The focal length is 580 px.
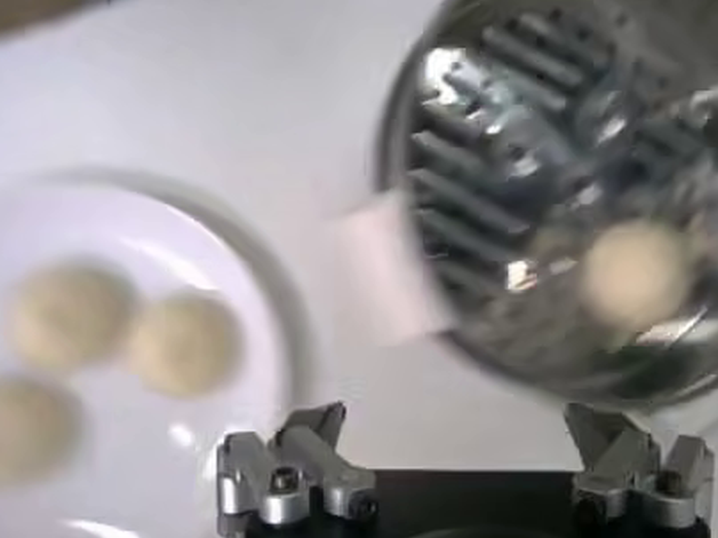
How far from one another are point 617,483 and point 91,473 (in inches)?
17.38

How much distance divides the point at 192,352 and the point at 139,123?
0.19 m

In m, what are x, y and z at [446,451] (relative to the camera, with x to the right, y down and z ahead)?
(0.079, 0.163, 0.509)

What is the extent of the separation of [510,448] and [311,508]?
411mm

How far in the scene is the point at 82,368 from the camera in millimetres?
477

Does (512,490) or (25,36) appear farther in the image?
(25,36)

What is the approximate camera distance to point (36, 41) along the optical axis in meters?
0.49

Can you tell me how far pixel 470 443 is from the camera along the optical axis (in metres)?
0.51

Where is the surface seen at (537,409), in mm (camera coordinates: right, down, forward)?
(166, 130, 521)

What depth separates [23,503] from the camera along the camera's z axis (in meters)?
0.47

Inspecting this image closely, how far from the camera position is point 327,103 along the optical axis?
0.51m

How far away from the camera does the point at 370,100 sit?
20.34 inches

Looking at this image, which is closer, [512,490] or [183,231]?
[512,490]

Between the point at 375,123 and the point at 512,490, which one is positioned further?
the point at 375,123

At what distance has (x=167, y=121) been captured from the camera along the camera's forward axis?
0.49 m

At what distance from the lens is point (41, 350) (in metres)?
0.47

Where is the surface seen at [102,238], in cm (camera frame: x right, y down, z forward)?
(-20.0, -2.3, 48.4)

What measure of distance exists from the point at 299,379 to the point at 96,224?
201 mm

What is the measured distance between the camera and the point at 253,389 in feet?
1.60

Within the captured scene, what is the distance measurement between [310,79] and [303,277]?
6.75 inches

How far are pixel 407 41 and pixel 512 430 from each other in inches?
14.38
